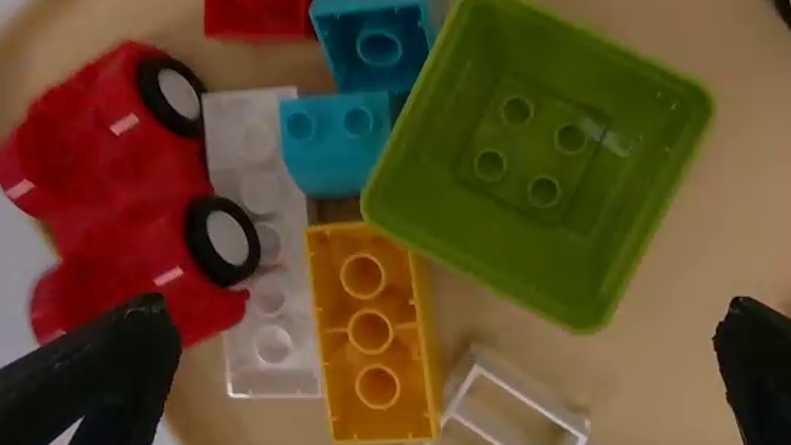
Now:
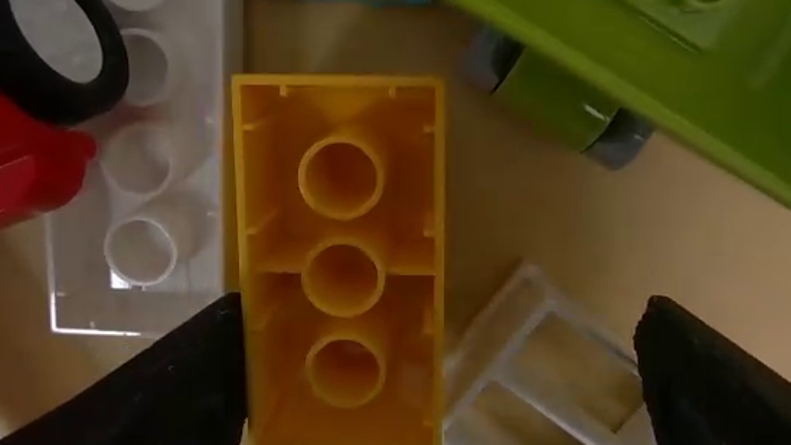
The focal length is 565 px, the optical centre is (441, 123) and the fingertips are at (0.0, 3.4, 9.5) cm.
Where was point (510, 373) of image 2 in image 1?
[463, 413]
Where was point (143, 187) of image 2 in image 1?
[272, 309]
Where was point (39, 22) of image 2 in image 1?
[220, 236]
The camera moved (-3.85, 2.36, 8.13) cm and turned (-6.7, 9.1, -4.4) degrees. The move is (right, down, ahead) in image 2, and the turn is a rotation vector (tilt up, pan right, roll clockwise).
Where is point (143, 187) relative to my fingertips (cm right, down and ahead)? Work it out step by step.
Same point in image 1: (272, 309)
Lens distortion: small
Corrected for the turn = (272, 309) rotated by (6.7, -9.1, 4.4) degrees = (163, 230)
Parallax in y = 230 − 187 = 43 px
Pixels from centre = 230 − 123 = 107 px
Depth = (focal length × move down − pixels from centre × move ahead) ÷ parallax = (565 × 2.36 − 107 × 8.13) ÷ 43 = (1333.4 − 869.91) ÷ 43 = 463.49 ÷ 43 = 10.8 cm
Right of the camera = (x − centre x) × depth ÷ focal length = (143 − 441) × 10.8 ÷ 565 = -5.7 cm
Down from the camera = (y − centre y) × depth ÷ focal length = (187 − 123) × 10.8 ÷ 565 = 1.2 cm
Offset = (right, down, depth) − fingertips = (-5.7, 1.2, 10.8) − (0.0, 3.4, 9.5) = (-5.7, -2.2, 1.3) cm
Would closing now pinch that exact spot? no
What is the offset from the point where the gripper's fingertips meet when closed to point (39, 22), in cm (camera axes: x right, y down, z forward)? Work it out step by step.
Same point in image 1: (220, 236)
Lens distortion: small
Corrected for the turn = (220, 236) rotated by (6.7, -9.1, 4.4) degrees = (107, 153)
Parallax in y = 153 − 22 = 131 px
Pixels from centre = 153 − 123 = 30 px
Depth = (focal length × move down − pixels from centre × move ahead) ÷ parallax = (565 × 2.36 − 30 × 8.13) ÷ 131 = (1333.4 − 243.9) ÷ 131 = 1089.5 ÷ 131 = 8.3 cm
Right of the camera = (x − centre x) × depth ÷ focal length = (39 − 441) × 8.3 ÷ 565 = -5.9 cm
Down from the camera = (y − centre y) × depth ÷ focal length = (22 − 123) × 8.3 ÷ 565 = -1.5 cm
Offset = (right, down, depth) − fingertips = (-5.9, -1.5, 8.3) − (0.0, 3.4, 9.5) = (-5.9, -4.9, -1.2) cm
Would closing now pinch that exact spot? no
